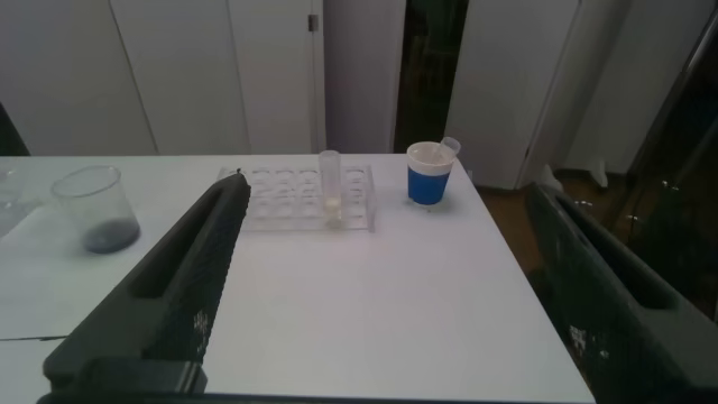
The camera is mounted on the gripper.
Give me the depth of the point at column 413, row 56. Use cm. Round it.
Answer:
Roughly 288 centimetres
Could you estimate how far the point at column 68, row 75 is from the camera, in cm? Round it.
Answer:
Roughly 123 centimetres
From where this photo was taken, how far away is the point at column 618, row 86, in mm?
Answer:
Roughly 1677 millimetres
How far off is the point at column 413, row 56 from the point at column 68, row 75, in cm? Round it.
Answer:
Roughly 231 centimetres
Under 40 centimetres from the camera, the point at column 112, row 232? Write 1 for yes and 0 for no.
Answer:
0
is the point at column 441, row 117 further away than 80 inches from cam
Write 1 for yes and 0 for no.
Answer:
1
